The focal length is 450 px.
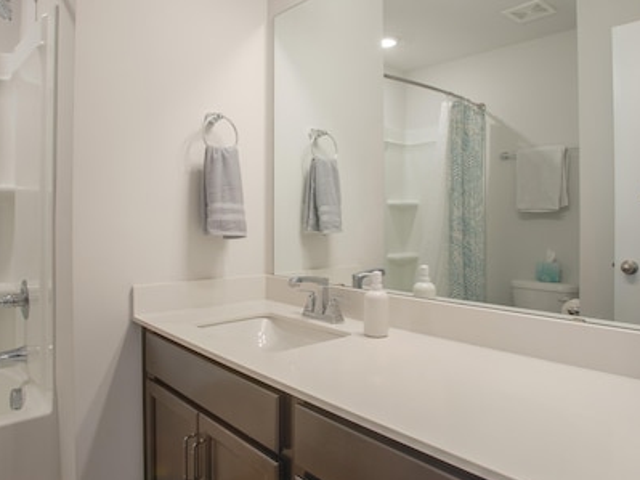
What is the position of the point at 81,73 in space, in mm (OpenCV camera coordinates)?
(-818, -571, 1469)

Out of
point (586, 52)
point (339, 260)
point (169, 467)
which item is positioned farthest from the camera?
point (339, 260)

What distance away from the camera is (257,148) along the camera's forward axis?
1976mm

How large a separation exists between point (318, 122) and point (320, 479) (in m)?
1.34

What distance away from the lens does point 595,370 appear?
112 centimetres

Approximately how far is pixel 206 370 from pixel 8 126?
185cm

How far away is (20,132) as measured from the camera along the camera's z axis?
2.06 m

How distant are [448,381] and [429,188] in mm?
689

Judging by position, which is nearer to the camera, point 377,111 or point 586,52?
point 586,52

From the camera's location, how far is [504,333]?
4.18ft

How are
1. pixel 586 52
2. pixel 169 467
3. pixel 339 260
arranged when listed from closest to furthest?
pixel 586 52 < pixel 169 467 < pixel 339 260

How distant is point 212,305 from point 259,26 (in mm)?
1243

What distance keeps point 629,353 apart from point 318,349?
74cm

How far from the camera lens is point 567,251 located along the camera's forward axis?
1184mm

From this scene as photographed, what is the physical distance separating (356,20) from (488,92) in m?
0.67

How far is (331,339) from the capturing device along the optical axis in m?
1.50

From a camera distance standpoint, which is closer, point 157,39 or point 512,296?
point 512,296

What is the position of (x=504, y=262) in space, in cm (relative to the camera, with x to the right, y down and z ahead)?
(52, 6, 130)

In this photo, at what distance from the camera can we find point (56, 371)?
166 centimetres

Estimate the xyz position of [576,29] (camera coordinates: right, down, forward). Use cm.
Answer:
(64, -53, 114)

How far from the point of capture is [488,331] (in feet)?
4.28

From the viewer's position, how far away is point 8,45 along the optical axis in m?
2.27

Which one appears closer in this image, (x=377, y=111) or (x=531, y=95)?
(x=531, y=95)
